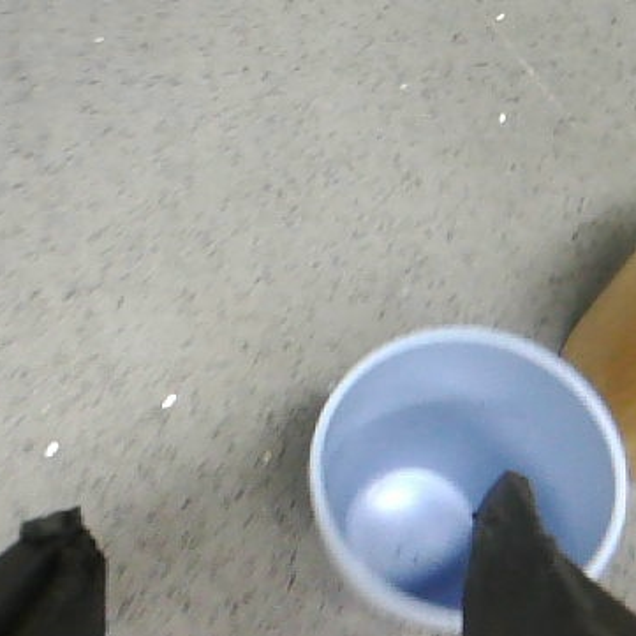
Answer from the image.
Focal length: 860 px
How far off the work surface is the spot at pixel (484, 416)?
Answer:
It's 0.068 m up.
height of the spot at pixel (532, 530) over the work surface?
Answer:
It's 0.213 m up.
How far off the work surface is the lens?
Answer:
The camera is at 0.315 m.
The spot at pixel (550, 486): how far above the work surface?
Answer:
It's 0.072 m up.
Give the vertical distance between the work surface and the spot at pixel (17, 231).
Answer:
Its height is 0.000 m.
